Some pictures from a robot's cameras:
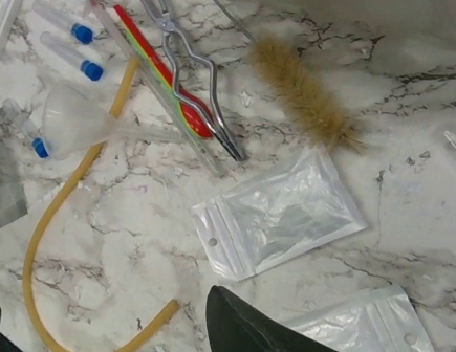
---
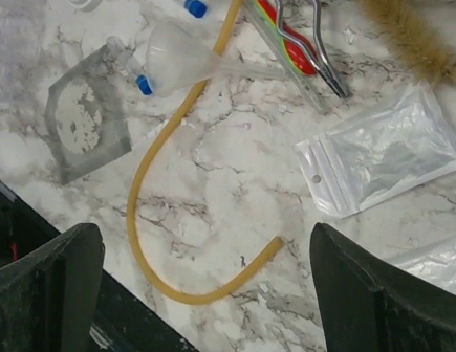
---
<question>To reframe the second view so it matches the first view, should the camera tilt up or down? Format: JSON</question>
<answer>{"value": "up"}</answer>
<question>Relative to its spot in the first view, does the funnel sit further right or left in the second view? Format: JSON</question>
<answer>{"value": "right"}</answer>
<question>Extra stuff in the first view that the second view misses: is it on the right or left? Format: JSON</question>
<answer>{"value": "right"}</answer>
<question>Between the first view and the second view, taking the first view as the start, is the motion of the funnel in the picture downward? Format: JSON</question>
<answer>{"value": "no"}</answer>
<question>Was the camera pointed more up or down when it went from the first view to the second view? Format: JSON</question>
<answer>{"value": "down"}</answer>
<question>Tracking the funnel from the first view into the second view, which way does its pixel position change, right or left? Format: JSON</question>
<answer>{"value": "right"}</answer>
